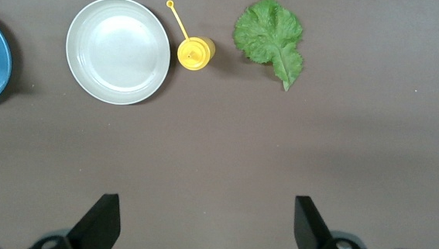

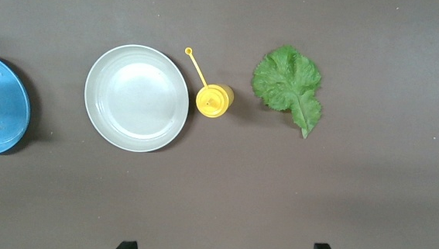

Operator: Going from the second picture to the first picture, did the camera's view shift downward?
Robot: yes
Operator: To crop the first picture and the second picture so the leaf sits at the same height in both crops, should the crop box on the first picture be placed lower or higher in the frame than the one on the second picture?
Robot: higher
